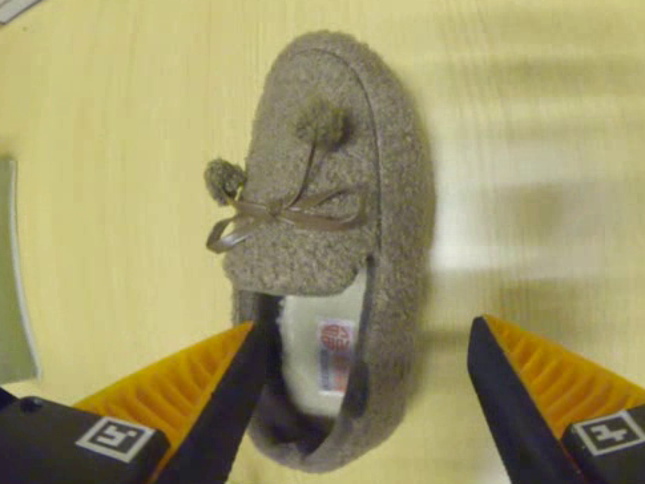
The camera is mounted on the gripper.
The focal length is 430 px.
In camera coordinates, the desk located at (628,71) has a depth of six inches.
The estimated distance from the desk located at (628,71) to the light wooden table located at (628,4) is two inches.
In camera coordinates, the light wooden table located at (628,4) has a depth of six inches.
The distance between the lens and the point at (305,277) is six inches.
Along the camera's viewing axis, the fuzzy brown slipper located at (330,230) is six inches out.
From the viewpoint, the point at (237,79) is farther than the point at (499,97) by approximately two inches.
The estimated distance from the fuzzy brown slipper located at (330,230) to the point at (499,97) is five inches.
From where the picture was taken, the point at (470,431) is about eight inches away.
